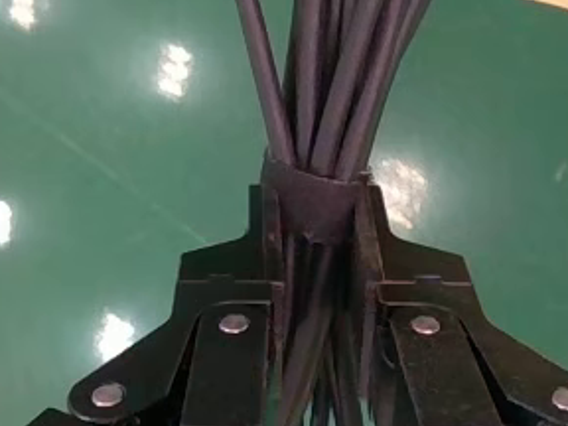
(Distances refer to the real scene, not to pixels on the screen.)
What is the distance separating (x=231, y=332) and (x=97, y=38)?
0.763 meters

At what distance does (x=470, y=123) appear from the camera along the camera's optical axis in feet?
1.793

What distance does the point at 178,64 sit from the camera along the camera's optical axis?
2.464 feet

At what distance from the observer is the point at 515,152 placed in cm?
52.6

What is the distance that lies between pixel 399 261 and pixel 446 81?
0.431 m

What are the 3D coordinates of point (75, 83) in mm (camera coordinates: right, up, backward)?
(-214, 133, -877)

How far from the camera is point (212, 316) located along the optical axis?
0.124 m

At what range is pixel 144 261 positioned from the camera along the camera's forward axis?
0.818 meters

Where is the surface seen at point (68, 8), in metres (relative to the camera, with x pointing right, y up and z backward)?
(-0.222, 0.210, -0.873)

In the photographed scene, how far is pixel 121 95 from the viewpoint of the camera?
2.688 ft

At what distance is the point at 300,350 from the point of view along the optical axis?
15.8cm

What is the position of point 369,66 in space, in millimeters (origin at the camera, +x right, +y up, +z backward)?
(15, 25, -146)

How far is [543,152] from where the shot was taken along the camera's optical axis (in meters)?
0.513

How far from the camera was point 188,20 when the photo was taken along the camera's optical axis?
0.736 m

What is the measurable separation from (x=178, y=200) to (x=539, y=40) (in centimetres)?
37.1
